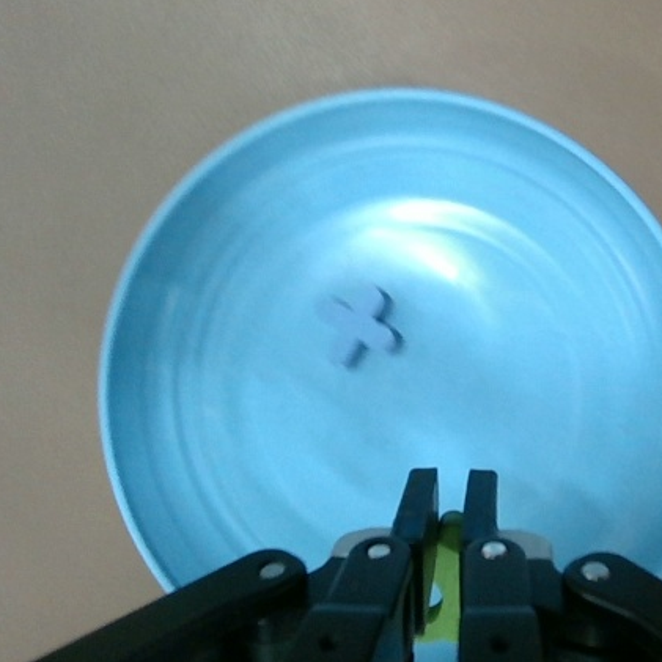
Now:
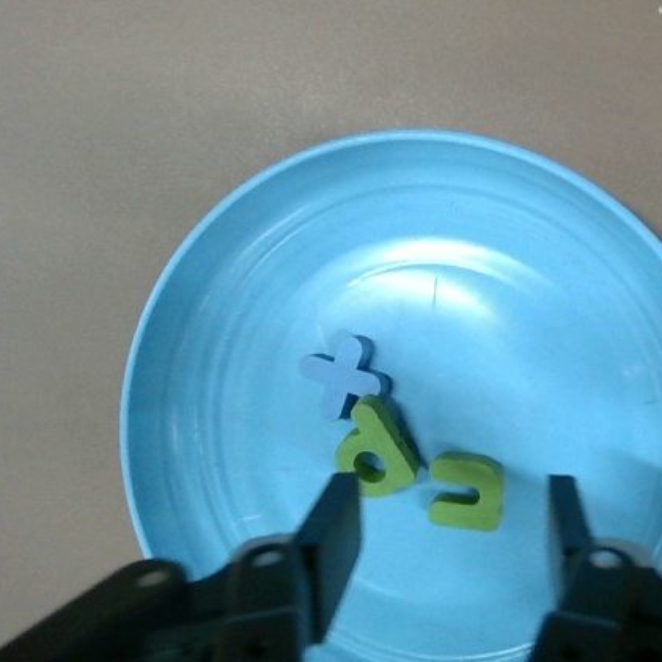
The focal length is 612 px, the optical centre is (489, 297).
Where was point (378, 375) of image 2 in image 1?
[390, 329]
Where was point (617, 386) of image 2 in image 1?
[606, 410]
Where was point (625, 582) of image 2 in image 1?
on the gripper
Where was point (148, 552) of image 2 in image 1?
[105, 419]
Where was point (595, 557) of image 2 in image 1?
on the gripper
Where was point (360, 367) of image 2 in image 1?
[375, 317]
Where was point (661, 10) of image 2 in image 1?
out of view
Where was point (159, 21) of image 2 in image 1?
out of view
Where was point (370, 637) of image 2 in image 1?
hidden
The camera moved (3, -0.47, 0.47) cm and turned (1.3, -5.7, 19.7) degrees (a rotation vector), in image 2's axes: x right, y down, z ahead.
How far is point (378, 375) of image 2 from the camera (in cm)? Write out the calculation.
In image 1: (390, 329)
Lens distortion: small
With the camera's turn undone = (390, 329) rotated by (-1.3, 5.7, -19.7) degrees = (469, 363)
Parallax in x = 469 − 378 = 91 px
Pixels from centre = 469 − 489 = -20 px
Depth = (focal length × move right − pixels from centre × move ahead) ÷ parallax = (612 × 3 − (-20) × 0.47) ÷ 91 = (1836 − (-9.4)) ÷ 91 = 1845.4 ÷ 91 = 20.3 cm
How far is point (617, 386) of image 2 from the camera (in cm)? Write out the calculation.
In image 1: (606, 410)
Lens distortion: small
With the camera's turn undone = (606, 410) rotated by (-1.3, 5.7, -19.7) degrees = (705, 369)
Parallax in x = 705 − 617 = 88 px
Pixels from centre = 705 − 489 = 216 px
Depth = (focal length × move right − pixels from centre × move ahead) ÷ parallax = (612 × 3 − 216 × 0.47) ÷ 88 = (1836 − 101.52) ÷ 88 = 1734.48 ÷ 88 = 19.7 cm
